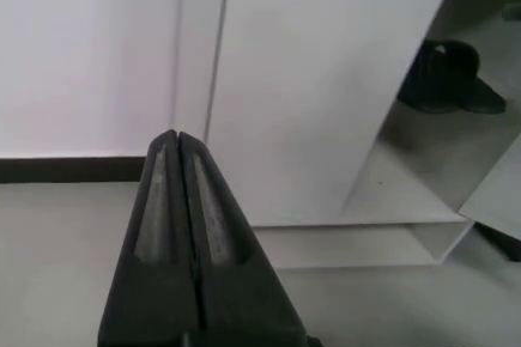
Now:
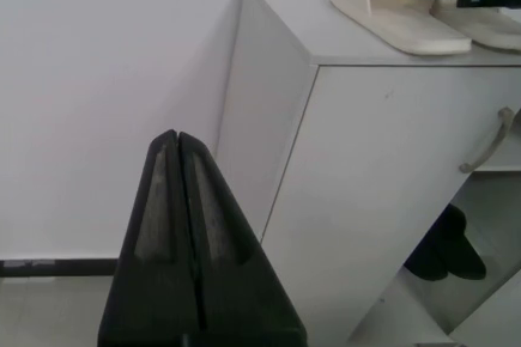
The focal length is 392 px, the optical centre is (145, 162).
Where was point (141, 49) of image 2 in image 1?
out of view
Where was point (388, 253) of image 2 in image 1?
[392, 58]
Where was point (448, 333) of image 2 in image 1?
[456, 209]
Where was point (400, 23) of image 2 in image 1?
out of view
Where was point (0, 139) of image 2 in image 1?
out of view
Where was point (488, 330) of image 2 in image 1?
[504, 196]
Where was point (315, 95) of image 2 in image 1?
out of view
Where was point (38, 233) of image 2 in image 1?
out of view
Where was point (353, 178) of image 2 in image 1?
out of view
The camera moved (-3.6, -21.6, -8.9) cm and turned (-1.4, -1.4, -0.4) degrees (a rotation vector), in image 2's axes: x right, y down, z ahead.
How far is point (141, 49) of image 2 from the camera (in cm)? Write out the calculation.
In image 1: out of view, so can't triangulate
Depth: about 50.2 cm
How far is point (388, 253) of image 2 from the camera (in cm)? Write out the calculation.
In image 1: (392, 58)
Lens distortion: small
Without the rotation = (392, 58) rotated by (1.4, 1.4, 0.4) degrees = (408, 48)
Shift in y = 48 - 253 = -205 px
Pixels from centre = 48 - 162 = -114 px
Depth = (focal length * move down - pixels from centre * move ahead) / shift = (392 * (-21.6) - (-114) * (-8.9)) / (-205) = (-8467.2 - 1014.6) / (-205) = -9481.8 / (-205) = 46.3 cm
